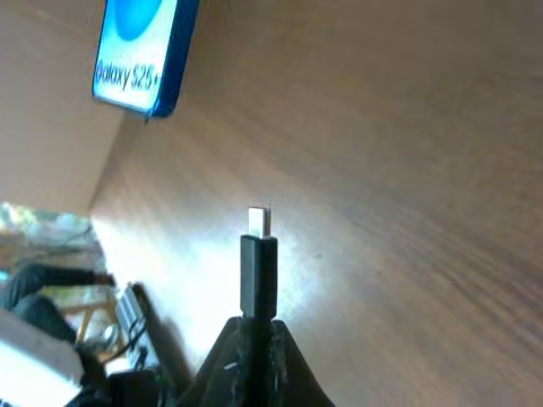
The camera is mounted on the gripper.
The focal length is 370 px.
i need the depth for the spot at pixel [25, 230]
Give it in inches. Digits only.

83.6

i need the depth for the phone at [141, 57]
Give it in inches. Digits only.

5.6

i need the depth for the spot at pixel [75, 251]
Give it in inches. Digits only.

83.1

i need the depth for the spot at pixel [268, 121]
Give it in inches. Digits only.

18.7

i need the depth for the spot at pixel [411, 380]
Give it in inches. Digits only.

11.6

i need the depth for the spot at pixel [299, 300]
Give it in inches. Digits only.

15.3

